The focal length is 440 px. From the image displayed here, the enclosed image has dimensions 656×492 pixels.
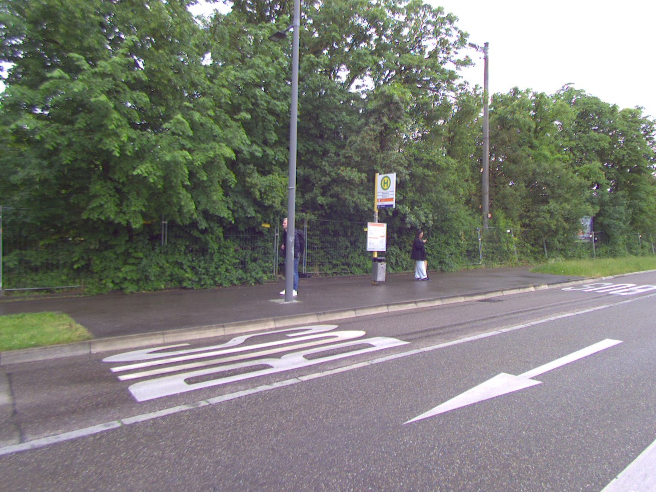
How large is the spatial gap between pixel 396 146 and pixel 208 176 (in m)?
7.72

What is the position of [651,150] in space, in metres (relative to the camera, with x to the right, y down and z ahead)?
(24.74, -7.03, 32.33)

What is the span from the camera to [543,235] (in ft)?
83.0

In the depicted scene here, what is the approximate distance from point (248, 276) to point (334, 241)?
14.1 ft

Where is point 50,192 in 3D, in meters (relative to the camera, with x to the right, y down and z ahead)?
(-7.23, -1.35, 11.96)

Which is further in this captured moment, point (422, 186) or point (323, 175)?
point (422, 186)

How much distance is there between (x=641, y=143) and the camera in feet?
105

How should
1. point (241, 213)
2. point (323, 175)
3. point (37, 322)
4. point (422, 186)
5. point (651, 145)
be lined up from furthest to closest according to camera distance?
point (651, 145) > point (422, 186) > point (323, 175) > point (241, 213) > point (37, 322)

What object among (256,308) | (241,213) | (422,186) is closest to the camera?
(256,308)

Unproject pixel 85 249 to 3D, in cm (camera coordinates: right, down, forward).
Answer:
(-594, 8, 1121)

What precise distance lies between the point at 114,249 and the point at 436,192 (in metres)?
12.6

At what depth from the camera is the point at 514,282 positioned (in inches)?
575

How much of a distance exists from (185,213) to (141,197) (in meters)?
1.06

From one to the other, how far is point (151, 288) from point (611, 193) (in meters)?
33.9

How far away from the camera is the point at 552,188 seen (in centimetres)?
2806

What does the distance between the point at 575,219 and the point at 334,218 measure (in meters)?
17.9

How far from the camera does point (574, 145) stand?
33.3 meters

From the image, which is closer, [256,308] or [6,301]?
[256,308]

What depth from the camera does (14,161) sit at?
10.3m

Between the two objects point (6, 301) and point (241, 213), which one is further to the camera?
point (241, 213)

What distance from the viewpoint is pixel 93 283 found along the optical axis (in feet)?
36.6

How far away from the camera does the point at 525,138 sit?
1153 inches

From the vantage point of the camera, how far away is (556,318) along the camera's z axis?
8.73 meters
